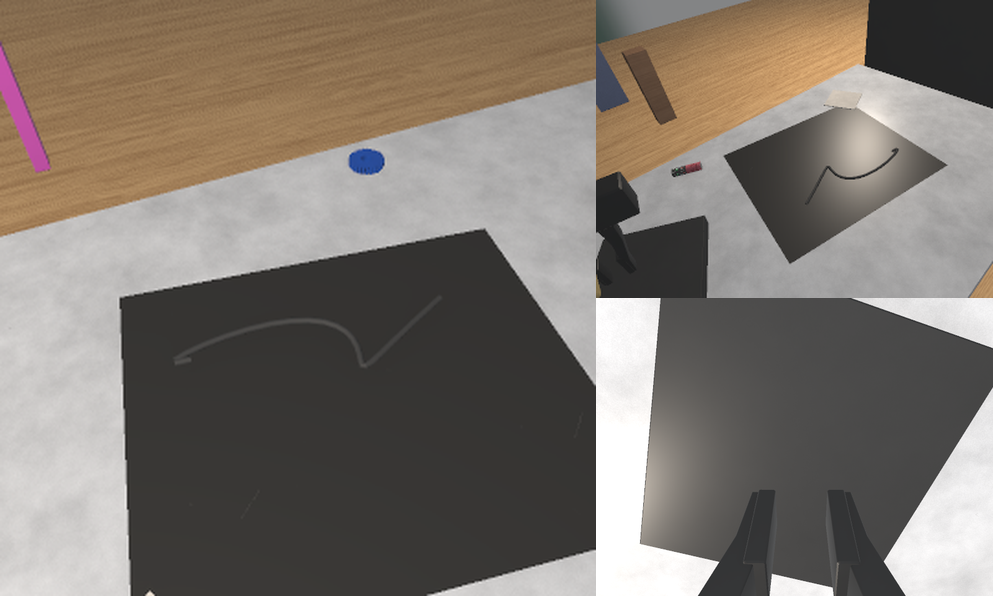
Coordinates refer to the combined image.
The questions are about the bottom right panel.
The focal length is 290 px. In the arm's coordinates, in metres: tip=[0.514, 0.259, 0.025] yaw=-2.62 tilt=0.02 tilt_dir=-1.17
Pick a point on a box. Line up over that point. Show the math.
Box: at (799, 421)
Where the gripper would land: (801, 442)
Offset right in the picture ≈ -0.001 m
Offset up in the picture ≈ 0.016 m
Picture right, in the arm's axes = (cos(yaw), sin(yaw)) = (cos(-2.62), sin(-2.62)) = (-0.867, -0.498)
Picture up, in the arm's axes = (-sin(yaw), cos(yaw)) = (0.498, -0.867)
Move = offset right · picture right + offset up · picture up = -0.001 · (-0.867, -0.498) + 0.016 · (0.498, -0.867) = (0.009, -0.013) m
Goal = tip + move = (0.514, 0.259) + (0.009, -0.013) = (0.523, 0.246) m
Distance to move = √(0.009² + (-0.013)²) = 0.016 m
Lined up to begin with (within 0.02 m)? 0.016 < 0.02, so yes
